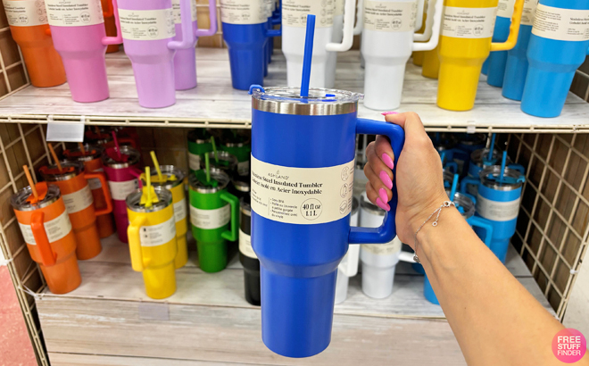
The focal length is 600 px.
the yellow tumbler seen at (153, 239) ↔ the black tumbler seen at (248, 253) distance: 176 millimeters
